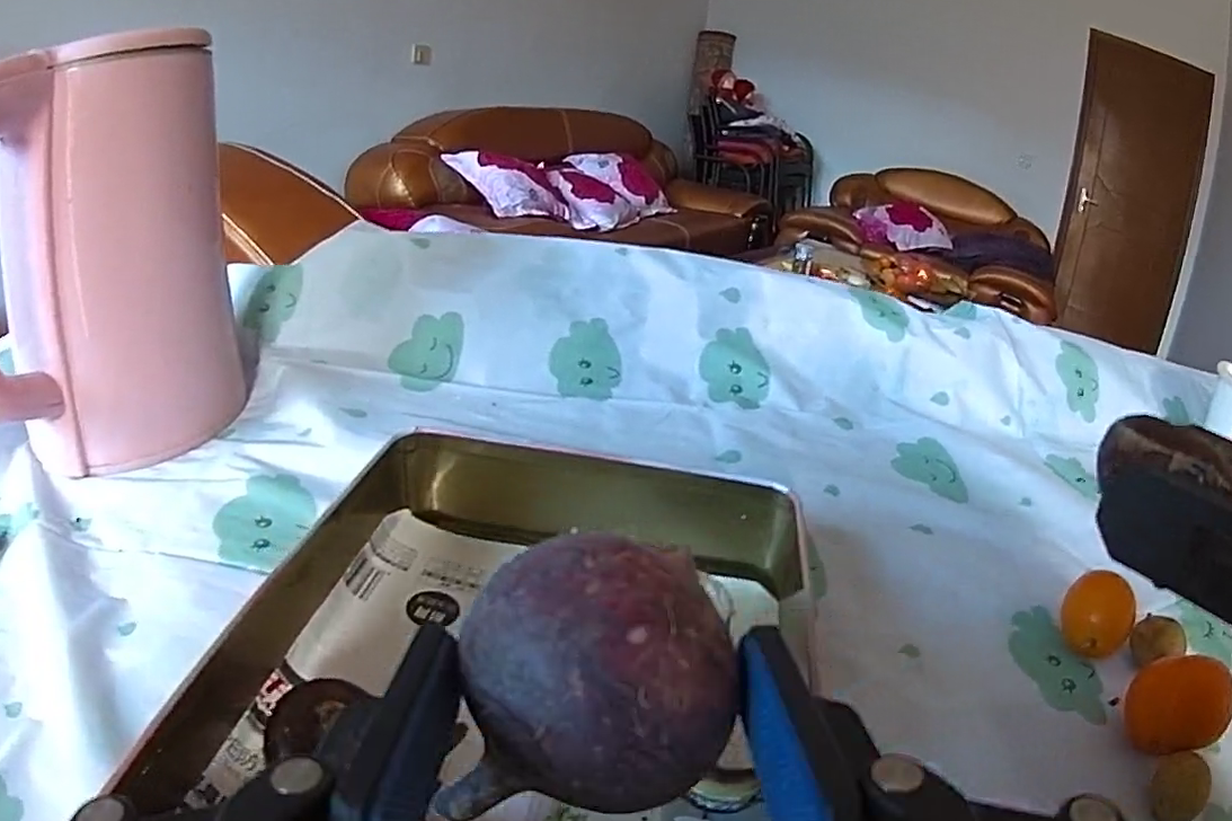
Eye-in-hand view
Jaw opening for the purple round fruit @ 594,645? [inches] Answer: 1.7 in
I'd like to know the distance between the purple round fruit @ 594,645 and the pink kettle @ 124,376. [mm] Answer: 299 mm
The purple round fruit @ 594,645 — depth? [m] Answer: 0.099 m
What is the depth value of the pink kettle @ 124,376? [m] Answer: 0.276 m
